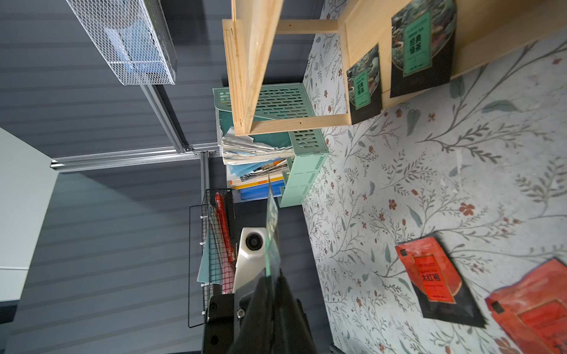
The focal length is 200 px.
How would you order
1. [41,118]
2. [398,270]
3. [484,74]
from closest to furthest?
[484,74] < [398,270] < [41,118]

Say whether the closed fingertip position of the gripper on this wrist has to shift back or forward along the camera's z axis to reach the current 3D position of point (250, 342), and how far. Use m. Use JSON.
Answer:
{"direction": "back", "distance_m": 0.039}

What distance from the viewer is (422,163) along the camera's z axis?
0.26 m

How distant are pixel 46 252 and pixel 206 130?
25.39 inches

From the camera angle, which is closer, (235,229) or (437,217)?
(437,217)

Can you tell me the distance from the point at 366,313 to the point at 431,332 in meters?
0.17

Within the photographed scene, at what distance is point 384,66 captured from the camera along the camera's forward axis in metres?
0.27

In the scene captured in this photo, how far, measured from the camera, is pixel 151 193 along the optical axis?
769 mm

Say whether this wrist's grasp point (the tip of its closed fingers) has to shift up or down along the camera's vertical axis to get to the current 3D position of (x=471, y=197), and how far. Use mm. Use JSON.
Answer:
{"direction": "up", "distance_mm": 28}

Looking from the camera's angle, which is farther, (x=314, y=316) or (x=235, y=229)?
(x=314, y=316)

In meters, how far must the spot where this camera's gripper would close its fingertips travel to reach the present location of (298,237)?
0.70

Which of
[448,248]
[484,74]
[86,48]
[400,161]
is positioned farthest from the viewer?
[86,48]

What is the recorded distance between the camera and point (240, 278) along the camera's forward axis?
20.8cm

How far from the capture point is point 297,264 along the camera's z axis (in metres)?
0.72

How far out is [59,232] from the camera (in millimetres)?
684

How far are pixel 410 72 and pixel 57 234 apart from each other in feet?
3.47

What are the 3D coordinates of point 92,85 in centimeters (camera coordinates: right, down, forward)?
(-50.0, -22.3, 54.3)

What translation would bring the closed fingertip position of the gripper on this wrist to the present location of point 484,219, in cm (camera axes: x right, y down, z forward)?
(20.7, -0.8, 10.2)

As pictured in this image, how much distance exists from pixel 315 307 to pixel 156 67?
0.78 m

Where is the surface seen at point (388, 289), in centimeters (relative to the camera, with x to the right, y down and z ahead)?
(19.7, 18.7, 34.2)

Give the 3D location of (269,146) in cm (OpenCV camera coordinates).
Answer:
(-1.4, -6.4, 50.2)

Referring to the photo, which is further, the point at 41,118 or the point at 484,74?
the point at 41,118

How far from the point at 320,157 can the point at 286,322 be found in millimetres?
475

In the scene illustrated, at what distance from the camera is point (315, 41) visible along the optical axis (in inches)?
20.63

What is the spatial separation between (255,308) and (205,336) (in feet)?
0.52

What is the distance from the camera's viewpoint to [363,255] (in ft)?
1.33

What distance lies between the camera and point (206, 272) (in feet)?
1.70
